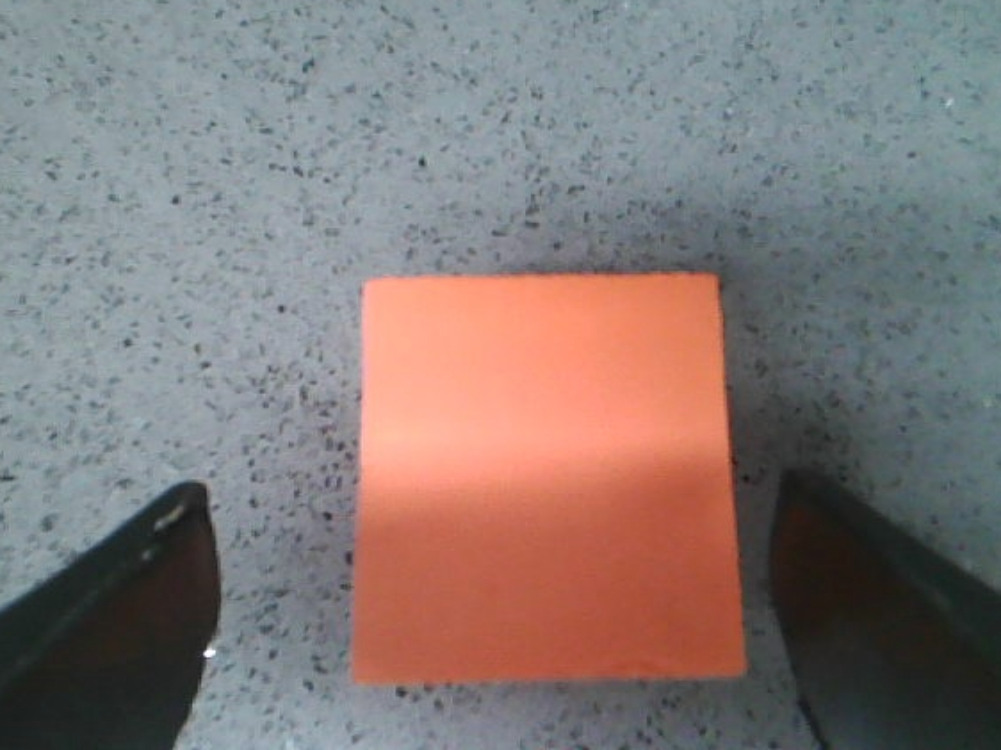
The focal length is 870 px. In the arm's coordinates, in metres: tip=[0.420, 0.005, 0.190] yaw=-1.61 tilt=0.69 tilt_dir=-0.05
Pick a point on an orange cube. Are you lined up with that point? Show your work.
Orange cube: pixel (545, 472)
Going straight down, the gripper lands at: (511, 550)
Gap right in the picture ≈ 0.006 m
Gap up in the picture ≈ 0.012 m
Picture right, in the arm's axes = (cos(yaw), sin(yaw)) = (cos(-1.61), sin(-1.61)) = (-0.039, -0.999)
Picture up, in the arm's axes = (-sin(yaw), cos(yaw)) = (0.999, -0.039)
Move = gap right × picture right + gap up × picture up = 0.006 × (-0.039, -0.999) + 0.012 × (0.999, -0.039) = (0.012, -0.006) m
Goal = tip + move = (0.420, 0.005) + (0.012, -0.006) = (0.432, -0.001) m
Length of the move = √(0.012² + (-0.006)²) = 0.013 m
Lined up (within 0.02 m)? 0.013 < 0.02, so yes
